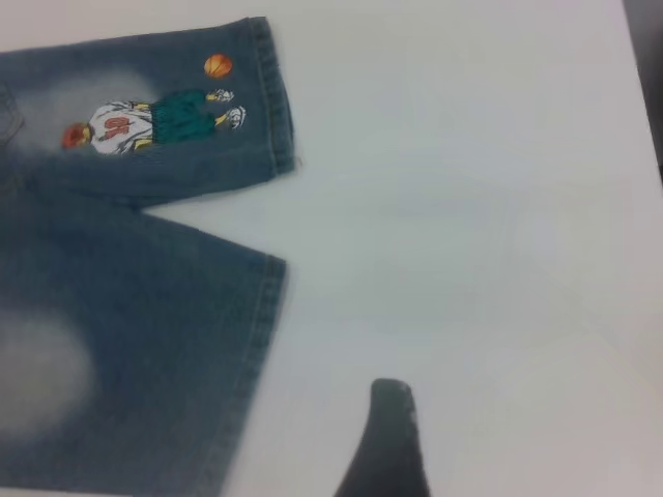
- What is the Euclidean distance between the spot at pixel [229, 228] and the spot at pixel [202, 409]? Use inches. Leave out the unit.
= 6.0
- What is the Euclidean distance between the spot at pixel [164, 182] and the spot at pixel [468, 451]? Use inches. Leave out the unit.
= 13.0
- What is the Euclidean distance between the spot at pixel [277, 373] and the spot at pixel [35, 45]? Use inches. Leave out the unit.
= 17.9
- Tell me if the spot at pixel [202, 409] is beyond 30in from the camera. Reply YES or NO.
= NO
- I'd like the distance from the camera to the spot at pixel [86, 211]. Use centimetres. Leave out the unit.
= 53.3
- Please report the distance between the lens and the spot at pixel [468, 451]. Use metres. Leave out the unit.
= 0.423
